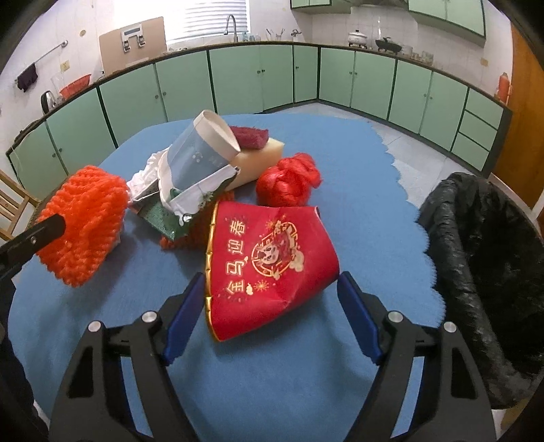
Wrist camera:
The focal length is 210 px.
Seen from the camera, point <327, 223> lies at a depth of 0.193 m.
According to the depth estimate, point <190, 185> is 0.155 m from the camera.
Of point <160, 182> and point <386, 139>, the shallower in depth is point <160, 182>.
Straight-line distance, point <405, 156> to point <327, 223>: 1.525 m.
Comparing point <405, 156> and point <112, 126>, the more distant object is point <405, 156>.
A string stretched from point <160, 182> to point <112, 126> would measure 1.468 m.
